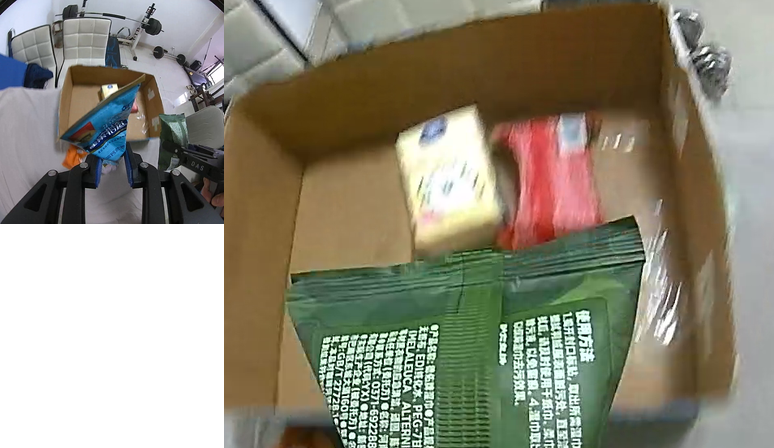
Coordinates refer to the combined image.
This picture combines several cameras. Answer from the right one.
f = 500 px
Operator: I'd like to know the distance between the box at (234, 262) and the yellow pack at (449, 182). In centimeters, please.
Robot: 18.2 centimeters
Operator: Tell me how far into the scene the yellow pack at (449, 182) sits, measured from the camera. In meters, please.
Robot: 0.361 meters
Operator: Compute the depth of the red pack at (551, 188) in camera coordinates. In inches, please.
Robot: 13.7 inches
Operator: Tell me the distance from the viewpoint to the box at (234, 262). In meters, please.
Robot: 0.362 meters
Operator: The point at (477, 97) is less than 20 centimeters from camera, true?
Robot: nope
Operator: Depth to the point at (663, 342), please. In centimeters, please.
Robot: 31.8 centimeters
